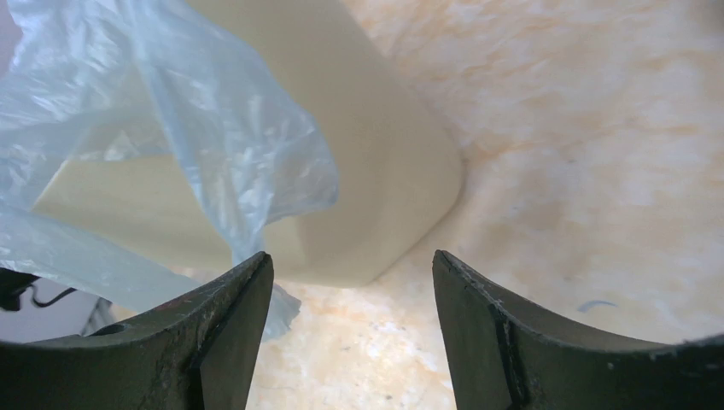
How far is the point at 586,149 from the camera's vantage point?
0.280 metres

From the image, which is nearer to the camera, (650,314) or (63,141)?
(63,141)

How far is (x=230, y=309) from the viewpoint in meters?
0.100

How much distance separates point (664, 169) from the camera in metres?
0.247

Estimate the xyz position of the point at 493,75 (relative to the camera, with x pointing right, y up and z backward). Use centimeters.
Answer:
(12.5, 12.5, -34.8)

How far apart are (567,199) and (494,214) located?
5.5 cm

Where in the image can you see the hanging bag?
(213, 137)

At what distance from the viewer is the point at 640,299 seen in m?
0.234

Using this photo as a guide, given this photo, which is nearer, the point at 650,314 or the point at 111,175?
the point at 111,175

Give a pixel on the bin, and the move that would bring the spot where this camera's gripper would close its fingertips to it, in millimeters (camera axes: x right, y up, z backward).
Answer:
(384,196), offset (20, 28, -120)

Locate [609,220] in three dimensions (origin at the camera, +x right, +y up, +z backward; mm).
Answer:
(174, -9, -257)

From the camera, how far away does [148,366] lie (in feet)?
0.199

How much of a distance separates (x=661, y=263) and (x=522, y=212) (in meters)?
0.093

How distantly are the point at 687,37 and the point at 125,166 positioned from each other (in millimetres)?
372

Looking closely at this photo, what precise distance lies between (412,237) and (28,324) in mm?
727

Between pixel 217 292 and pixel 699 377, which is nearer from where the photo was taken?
pixel 699 377

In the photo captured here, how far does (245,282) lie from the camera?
0.113 meters

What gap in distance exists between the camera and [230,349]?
0.099 metres

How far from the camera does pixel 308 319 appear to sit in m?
0.391
